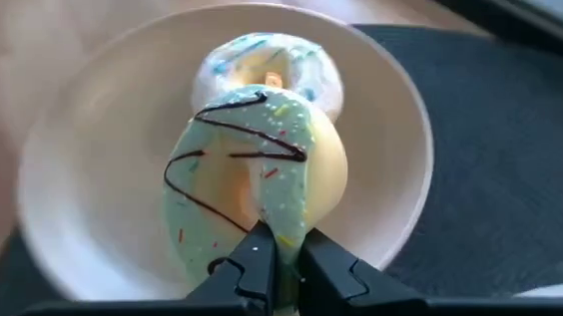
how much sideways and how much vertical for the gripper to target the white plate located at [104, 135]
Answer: Left by 10.1 cm and up by 1.1 cm.
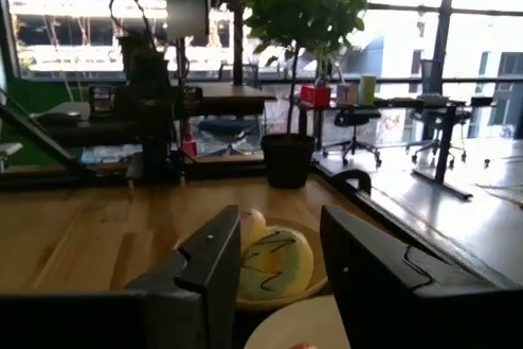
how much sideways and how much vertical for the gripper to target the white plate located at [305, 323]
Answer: Right by 3.7 cm and down by 20.2 cm.
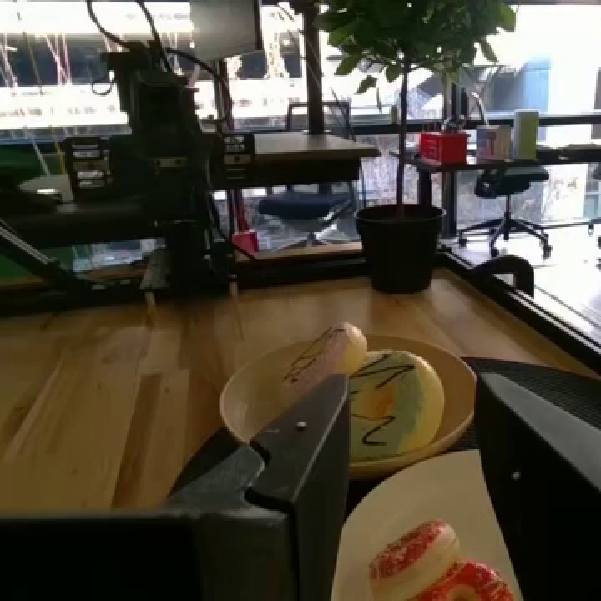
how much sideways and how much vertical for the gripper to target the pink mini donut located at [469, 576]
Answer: Right by 3.5 cm and down by 15.1 cm.
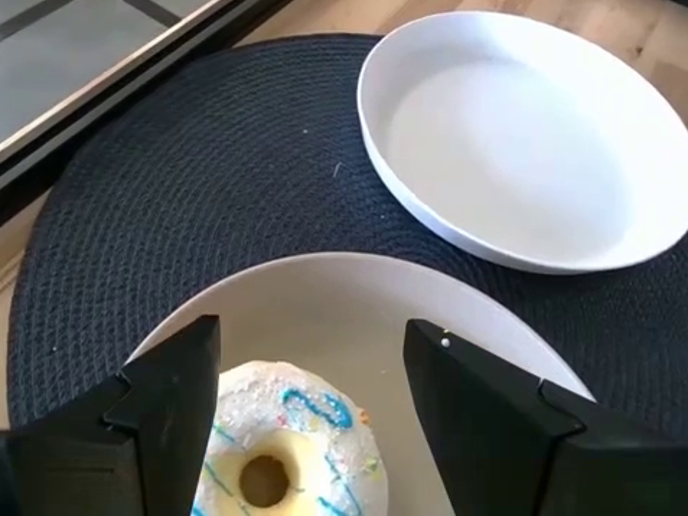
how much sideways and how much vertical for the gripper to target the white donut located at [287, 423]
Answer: Left by 0.8 cm and down by 5.3 cm.
